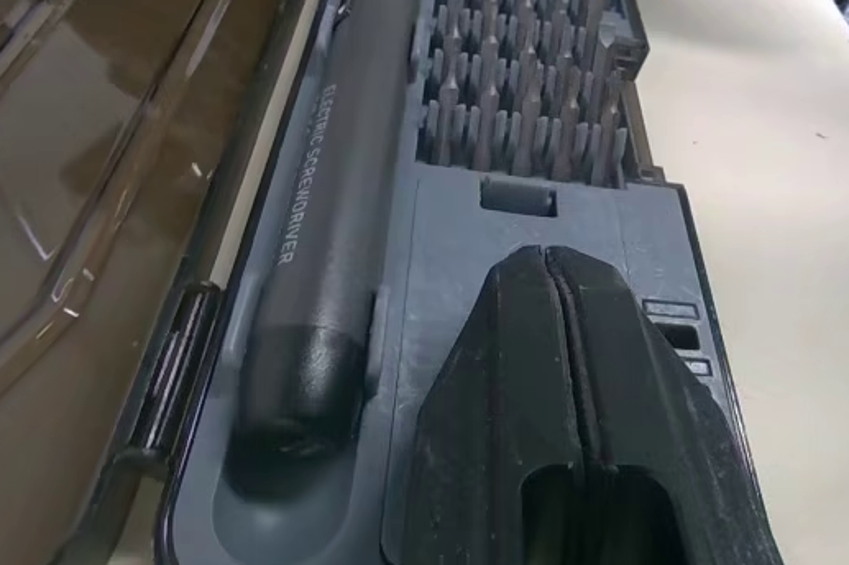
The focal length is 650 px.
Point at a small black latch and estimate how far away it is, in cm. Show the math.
Pixel: (189, 334)
Opposite edges: (146, 461), (206, 285)
Apparent size = sqrt((206 - 146)^2 + (461 - 285)^2) = 186 px
Physical size ≈ 2.6 cm
Depth = focal length * physical size / apparent size = 650 * 2.6 / 186 = 9.1 cm
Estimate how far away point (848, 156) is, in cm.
16.7
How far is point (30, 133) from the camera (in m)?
0.12
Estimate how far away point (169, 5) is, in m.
0.15
